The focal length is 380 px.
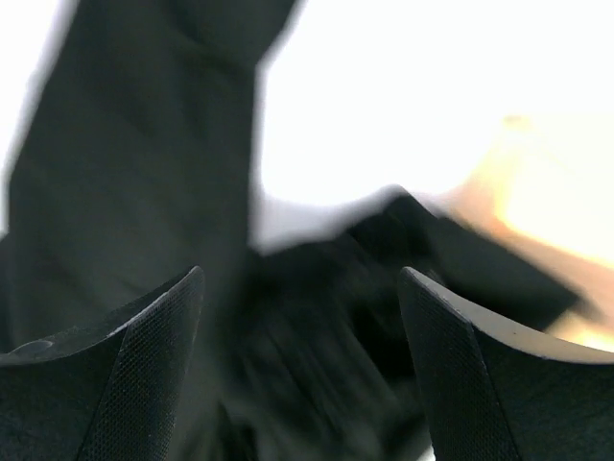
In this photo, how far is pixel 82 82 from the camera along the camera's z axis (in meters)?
0.203

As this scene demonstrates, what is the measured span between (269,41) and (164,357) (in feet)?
0.650

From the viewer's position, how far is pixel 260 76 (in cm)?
23.8

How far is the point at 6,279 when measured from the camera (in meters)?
0.216

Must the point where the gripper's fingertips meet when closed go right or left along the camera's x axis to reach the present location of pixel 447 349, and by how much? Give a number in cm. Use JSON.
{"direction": "right", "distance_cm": 4.2}

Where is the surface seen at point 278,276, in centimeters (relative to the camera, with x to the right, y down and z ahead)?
(-2.3, 3.4, 29.3)

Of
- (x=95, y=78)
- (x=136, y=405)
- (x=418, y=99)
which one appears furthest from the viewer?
(x=418, y=99)

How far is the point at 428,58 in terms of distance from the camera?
0.919ft

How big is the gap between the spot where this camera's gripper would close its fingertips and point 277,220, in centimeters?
13.3

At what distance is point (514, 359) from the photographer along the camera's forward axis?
0.236 ft

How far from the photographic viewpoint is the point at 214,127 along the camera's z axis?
23.8 cm

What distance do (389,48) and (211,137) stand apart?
14.1 centimetres

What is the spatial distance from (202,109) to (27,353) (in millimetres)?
190

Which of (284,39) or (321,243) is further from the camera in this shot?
(321,243)

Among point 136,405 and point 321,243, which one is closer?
point 136,405

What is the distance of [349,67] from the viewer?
259 mm

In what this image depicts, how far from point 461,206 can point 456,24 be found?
0.491ft

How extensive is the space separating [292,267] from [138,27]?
0.185 meters

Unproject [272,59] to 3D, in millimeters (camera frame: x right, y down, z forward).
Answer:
(-22, -110, 237)

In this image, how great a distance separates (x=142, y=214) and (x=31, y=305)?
8.3cm

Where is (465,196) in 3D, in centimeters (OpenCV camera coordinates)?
(14.4, -3.3, 34.3)

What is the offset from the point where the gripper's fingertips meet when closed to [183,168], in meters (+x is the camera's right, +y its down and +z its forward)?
(-0.076, -0.059, 0.090)

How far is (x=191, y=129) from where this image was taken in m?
0.233

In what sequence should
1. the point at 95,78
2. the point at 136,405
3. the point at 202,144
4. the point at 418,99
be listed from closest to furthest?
the point at 136,405, the point at 95,78, the point at 202,144, the point at 418,99

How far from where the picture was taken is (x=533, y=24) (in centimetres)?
30.9

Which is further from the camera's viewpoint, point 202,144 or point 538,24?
point 538,24

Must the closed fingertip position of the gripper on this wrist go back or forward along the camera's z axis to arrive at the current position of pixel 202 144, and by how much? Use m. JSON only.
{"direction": "forward", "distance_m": 0.090}
